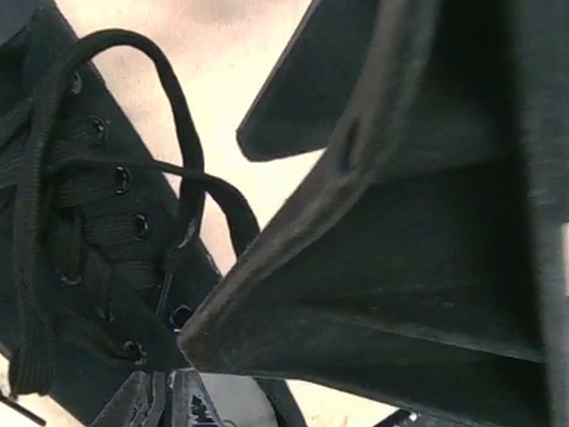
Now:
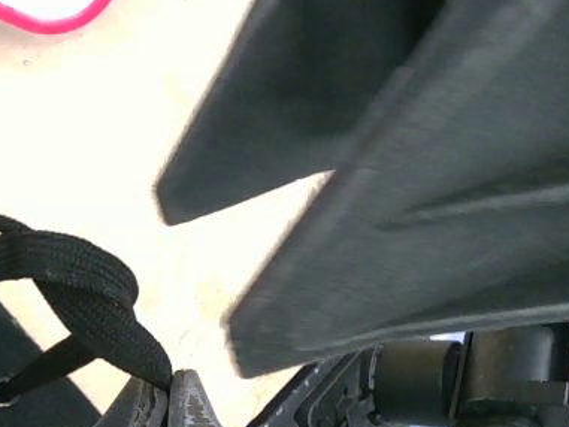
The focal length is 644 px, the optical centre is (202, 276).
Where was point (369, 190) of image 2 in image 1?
moved
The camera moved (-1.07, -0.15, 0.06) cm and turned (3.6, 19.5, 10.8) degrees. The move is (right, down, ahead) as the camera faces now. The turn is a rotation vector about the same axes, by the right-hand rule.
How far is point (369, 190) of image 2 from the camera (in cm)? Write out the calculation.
In image 1: it moved, so can't triangulate
Depth by eye ~ 10.1 cm
